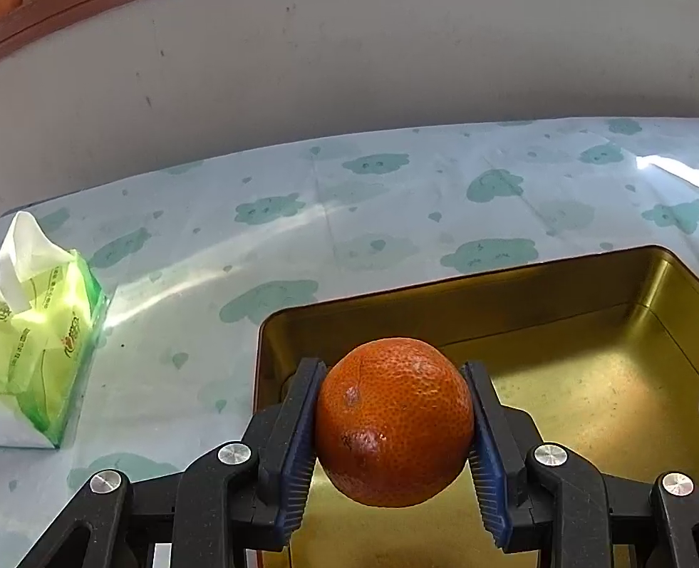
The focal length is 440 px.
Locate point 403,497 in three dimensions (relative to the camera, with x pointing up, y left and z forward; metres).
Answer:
(-0.048, -0.011, 0.089)

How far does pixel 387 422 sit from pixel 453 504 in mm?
117

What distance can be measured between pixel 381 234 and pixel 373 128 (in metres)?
0.323

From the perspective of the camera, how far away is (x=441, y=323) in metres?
0.235

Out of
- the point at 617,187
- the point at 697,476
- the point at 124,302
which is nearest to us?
the point at 697,476

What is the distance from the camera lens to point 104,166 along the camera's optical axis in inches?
24.44

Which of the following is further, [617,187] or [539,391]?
[617,187]

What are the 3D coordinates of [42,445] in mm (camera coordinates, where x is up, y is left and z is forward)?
(-99, 188, 205)

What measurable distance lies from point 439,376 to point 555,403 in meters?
0.144

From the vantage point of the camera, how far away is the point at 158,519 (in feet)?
0.226

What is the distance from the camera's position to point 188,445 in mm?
213

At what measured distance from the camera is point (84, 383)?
0.248 meters

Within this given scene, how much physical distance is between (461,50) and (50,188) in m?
0.715

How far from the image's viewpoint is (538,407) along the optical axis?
0.672ft

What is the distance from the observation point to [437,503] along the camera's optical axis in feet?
0.577

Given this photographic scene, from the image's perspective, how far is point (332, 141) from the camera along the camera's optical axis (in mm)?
484

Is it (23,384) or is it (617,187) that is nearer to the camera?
(23,384)
